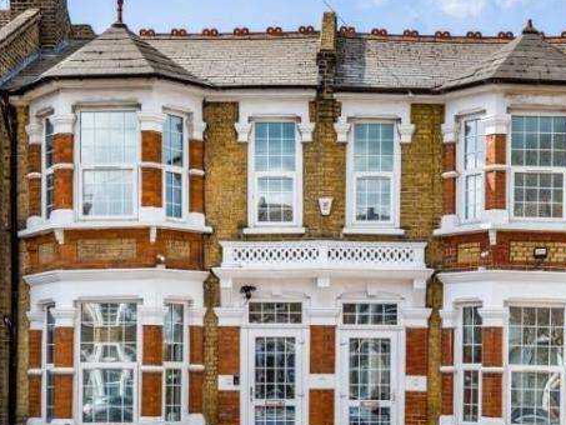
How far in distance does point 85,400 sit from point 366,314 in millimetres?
5143

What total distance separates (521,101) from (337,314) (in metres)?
4.92

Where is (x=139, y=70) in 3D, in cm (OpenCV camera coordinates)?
(-245, -242, 2079)

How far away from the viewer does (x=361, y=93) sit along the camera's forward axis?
21.6 metres

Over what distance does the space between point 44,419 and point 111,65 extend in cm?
626

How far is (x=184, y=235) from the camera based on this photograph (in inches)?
838

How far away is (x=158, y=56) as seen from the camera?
2169 centimetres

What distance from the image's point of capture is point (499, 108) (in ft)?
67.8

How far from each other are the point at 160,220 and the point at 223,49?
4458 millimetres

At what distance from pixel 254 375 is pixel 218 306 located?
140cm

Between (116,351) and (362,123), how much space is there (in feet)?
19.5

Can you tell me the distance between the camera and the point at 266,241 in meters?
21.4

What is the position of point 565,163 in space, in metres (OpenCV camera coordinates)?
(4.90, -0.86, 20.77)

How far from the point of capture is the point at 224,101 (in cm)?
2194

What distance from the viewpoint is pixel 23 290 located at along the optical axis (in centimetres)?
2207

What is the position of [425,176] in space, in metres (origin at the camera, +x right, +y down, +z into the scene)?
(2.57, -0.64, 21.68)

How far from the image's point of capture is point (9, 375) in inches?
863

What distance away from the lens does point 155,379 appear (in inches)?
812
